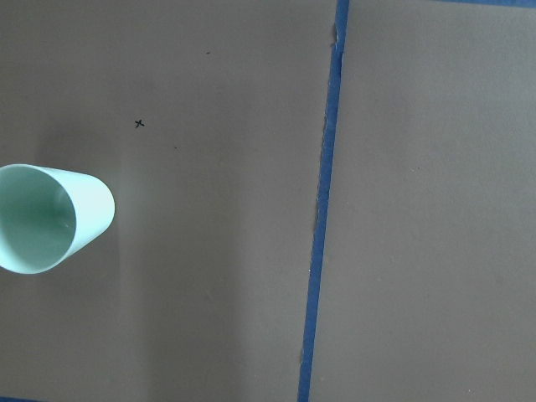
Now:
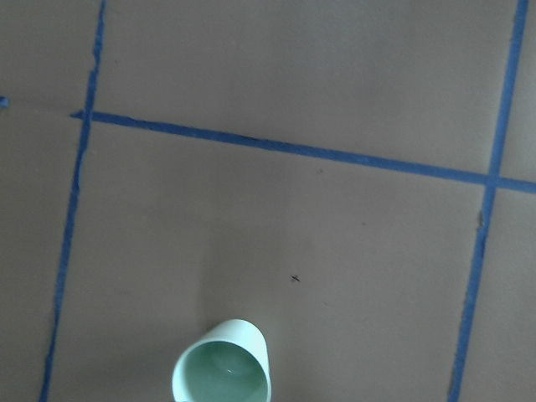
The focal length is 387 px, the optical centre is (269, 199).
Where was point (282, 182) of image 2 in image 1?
[113, 14]
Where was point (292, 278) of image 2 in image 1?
[137, 123]
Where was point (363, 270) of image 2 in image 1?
[212, 105]
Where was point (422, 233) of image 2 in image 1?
[272, 55]
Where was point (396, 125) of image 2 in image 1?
out of view
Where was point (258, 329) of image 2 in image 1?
[103, 183]
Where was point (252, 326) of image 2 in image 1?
[95, 179]
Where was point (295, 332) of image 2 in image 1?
[146, 182]
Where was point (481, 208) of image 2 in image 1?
[335, 21]
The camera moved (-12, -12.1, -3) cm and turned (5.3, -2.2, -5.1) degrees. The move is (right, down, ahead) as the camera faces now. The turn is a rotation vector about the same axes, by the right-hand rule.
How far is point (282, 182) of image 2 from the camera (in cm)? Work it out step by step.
In image 1: (113, 14)
Lens distortion: small
Without the rotation = (113, 14) rotated by (-5.3, 2.2, 5.1) degrees = (150, 47)
Disparity in y = 47 - 182 = -135 px
Pixels from centre = 47 - 199 = -152 px
Depth = (focal length · move down - pixels from centre · move ahead) / disparity = (387 · (-12.1) - (-152) · (-3)) / (-135) = (-4682.7 - 456) / (-135) = -5138.7 / (-135) = 38.1 cm
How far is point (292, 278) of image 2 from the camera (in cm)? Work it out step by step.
In image 1: (137, 123)
Lens distortion: small
Without the rotation = (137, 123) rotated by (-5.3, 2.2, 5.1) degrees = (161, 150)
Disparity in x = 161 - 292 = -131 px
Pixels from centre = 161 - 269 = -108 px
Depth = (focal length · move right - pixels from centre · move ahead) / disparity = (387 · (-12) - (-108) · (-3)) / (-131) = (-4644 - 324) / (-131) = -4968 / (-131) = 37.9 cm
